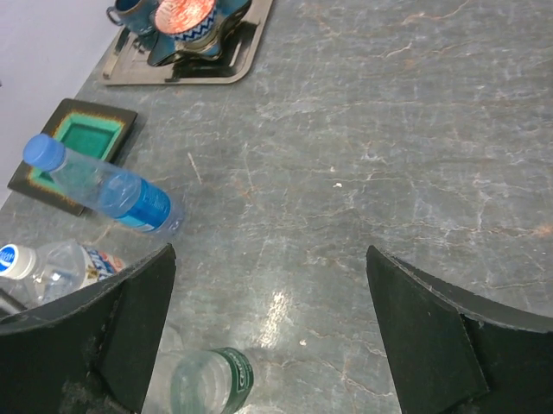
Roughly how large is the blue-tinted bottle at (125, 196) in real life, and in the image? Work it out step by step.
Actual size ≈ 21.6 cm
Endpoints: (24, 150), (181, 222)
Size in the image = sqrt((181 - 24)^2 + (222 - 150)^2) = 173 px
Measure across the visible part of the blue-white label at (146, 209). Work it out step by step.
Actual size ≈ 6.2 cm
Endpoints: (134, 229), (160, 189)
Size in the image = sqrt((160 - 134)^2 + (229 - 189)^2) = 48 px
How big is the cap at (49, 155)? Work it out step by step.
Actual size ≈ 3.6 cm
Endpoints: (27, 144), (62, 162)
Size in the image = sqrt((62 - 27)^2 + (162 - 144)^2) = 39 px
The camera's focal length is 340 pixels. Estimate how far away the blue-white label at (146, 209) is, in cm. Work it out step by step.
Depth = focal length * actual size / size in the image = 340 * 6.2 / 48 = 43.9 cm
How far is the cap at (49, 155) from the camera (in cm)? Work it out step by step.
Depth = focal length * actual size / size in the image = 340 * 3.6 / 39 = 31.4 cm
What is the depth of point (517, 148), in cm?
39.9
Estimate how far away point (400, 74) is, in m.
0.484
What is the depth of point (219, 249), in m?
0.470
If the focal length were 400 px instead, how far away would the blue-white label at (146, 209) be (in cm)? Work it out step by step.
Depth = focal length * actual size / size in the image = 400 * 6.2 / 48 = 51.7 cm
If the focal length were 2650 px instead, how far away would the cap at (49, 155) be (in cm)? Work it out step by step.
Depth = focal length * actual size / size in the image = 2650 * 3.6 / 39 = 244.6 cm
